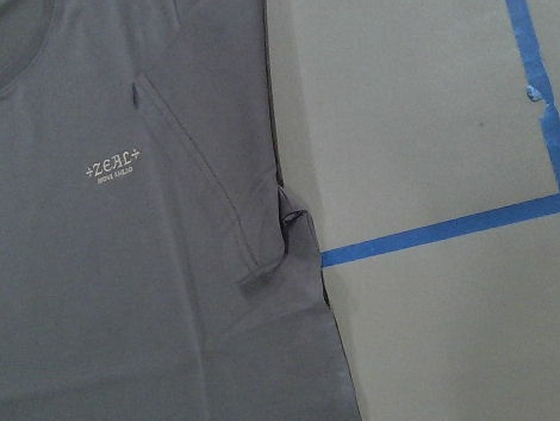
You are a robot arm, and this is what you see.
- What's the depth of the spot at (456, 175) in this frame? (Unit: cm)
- approx. 30.6 cm
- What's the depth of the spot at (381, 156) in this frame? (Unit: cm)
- approx. 32.6 cm
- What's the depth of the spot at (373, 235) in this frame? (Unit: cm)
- approx. 32.9 cm
